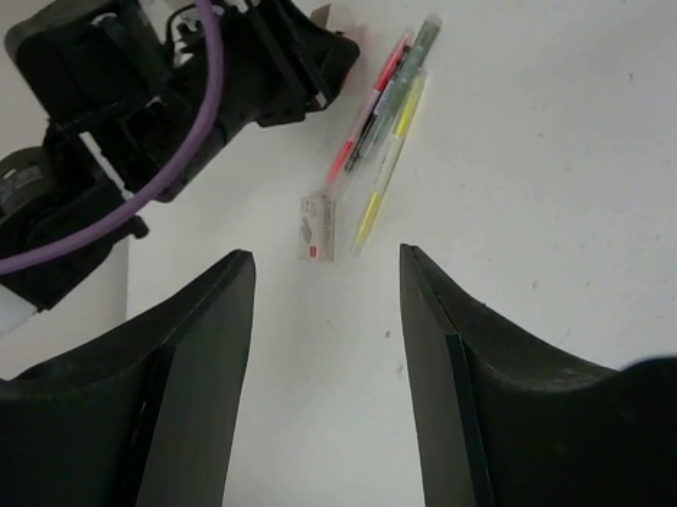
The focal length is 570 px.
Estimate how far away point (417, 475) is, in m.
0.392
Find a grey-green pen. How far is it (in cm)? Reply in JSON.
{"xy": [396, 91], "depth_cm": 43.4}
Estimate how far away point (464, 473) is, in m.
0.072
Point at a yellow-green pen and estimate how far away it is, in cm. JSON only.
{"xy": [396, 139], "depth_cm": 43.7}
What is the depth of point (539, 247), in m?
0.340
